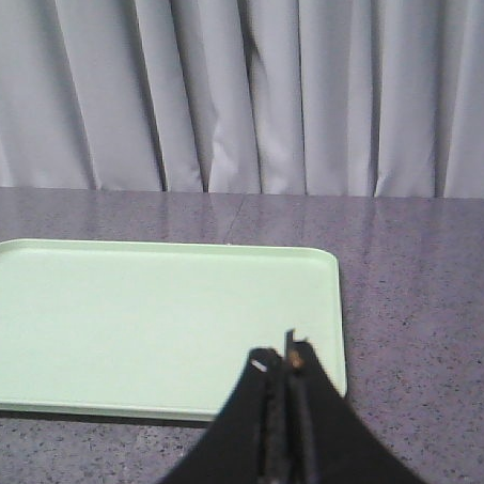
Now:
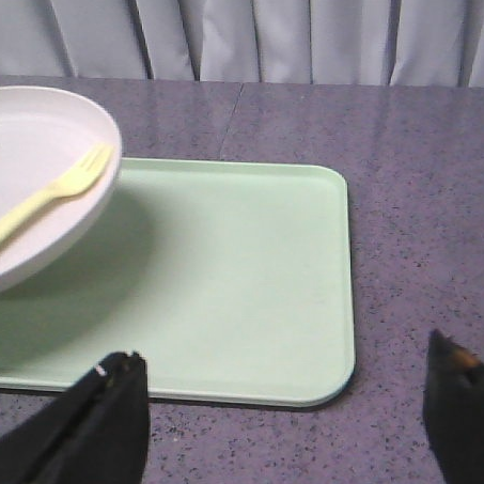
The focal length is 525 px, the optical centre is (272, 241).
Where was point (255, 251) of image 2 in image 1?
[257, 312]
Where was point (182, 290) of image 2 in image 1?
[190, 340]
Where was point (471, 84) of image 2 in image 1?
[446, 196]
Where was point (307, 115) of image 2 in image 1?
[302, 217]
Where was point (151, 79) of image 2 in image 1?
[165, 191]
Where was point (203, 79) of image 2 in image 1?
[211, 191]
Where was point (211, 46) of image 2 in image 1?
[219, 163]
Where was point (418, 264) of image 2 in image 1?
[403, 323]
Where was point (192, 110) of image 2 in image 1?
[201, 212]
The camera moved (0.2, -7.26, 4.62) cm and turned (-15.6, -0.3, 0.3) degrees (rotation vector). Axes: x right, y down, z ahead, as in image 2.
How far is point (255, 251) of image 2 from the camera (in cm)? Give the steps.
Same point in image 1: (257, 312)
Lens distortion: small
Corrected for the turn = (257, 312) rotated by (15.6, 0.3, -0.3) degrees = (260, 168)
Disparity in y = 168 - 251 = -83 px
Pixels from centre = 168 - 241 = -73 px
Depth = (focal length * move down - pixels from centre * move ahead) / disparity = (525 * (-7.26) - (-73) * 4.62) / (-83) = (-3811.5 - (-337.26)) / (-83) = -3474.24 / (-83) = 41.9 cm
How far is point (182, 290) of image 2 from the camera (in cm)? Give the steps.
Same point in image 1: (190, 340)
Lens distortion: small
Corrected for the turn = (190, 340) rotated by (15.6, 0.3, -0.3) degrees = (194, 196)
Disparity in y = 196 - 290 = -94 px
Pixels from centre = 196 - 241 = -45 px
Depth = (focal length * move down - pixels from centre * move ahead) / disparity = (525 * (-7.26) - (-45) * 4.62) / (-94) = (-3811.5 - (-207.9)) / (-94) = -3603.6 / (-94) = 38.3 cm
